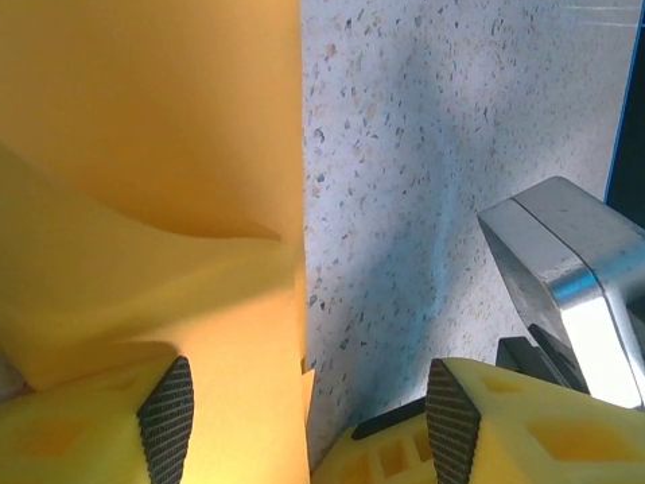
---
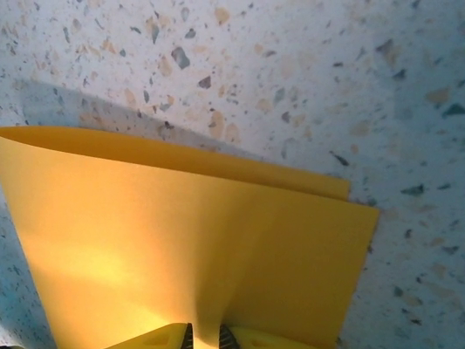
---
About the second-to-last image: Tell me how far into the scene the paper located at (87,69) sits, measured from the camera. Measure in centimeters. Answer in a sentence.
The camera is separated from the paper located at (87,69) by 7.2 centimeters.
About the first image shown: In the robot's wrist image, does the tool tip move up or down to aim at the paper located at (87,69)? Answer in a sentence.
Judging by the wrist camera, the tool tip reaches alignment with the paper located at (87,69) by moving up.
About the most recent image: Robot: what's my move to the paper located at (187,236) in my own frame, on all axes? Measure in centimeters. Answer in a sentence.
Using the gripper's own axes, the move from the fingertips to the paper located at (187,236) is 0.6 centimeters left, 3.0 centimeters up and 0.4 centimeters forward.
